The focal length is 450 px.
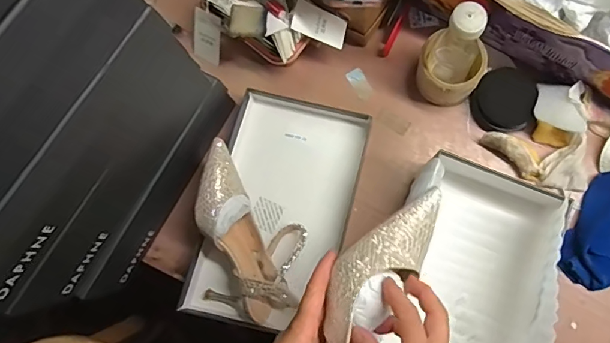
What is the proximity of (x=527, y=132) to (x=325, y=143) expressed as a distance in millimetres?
296

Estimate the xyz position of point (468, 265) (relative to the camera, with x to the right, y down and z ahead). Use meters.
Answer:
(0.223, 0.128, 0.586)

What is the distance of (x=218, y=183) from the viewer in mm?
575

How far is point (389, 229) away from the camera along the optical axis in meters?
0.397

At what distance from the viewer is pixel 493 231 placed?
587mm

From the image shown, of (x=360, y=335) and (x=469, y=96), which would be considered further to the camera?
(x=469, y=96)

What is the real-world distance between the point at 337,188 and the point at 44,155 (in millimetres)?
347

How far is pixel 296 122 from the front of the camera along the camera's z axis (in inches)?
25.90

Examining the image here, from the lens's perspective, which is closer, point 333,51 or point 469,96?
point 469,96

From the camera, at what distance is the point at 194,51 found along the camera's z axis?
0.709 m

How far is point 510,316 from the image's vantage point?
55.4 cm

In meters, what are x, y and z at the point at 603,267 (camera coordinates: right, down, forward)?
(0.393, 0.128, 0.541)

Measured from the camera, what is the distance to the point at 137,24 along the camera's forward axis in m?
0.409

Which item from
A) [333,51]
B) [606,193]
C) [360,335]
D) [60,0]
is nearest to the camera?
[60,0]

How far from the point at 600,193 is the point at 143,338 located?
3.366ft

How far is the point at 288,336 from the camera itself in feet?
1.230

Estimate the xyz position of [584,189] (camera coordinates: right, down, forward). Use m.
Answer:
(0.395, 0.026, 0.577)

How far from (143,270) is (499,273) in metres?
0.849

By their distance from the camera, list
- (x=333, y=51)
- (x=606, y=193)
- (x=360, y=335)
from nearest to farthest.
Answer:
(x=360, y=335)
(x=606, y=193)
(x=333, y=51)

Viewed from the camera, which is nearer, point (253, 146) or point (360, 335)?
point (360, 335)

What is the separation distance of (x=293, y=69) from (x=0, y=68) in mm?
404

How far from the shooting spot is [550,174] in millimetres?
578

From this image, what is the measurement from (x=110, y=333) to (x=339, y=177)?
0.495m
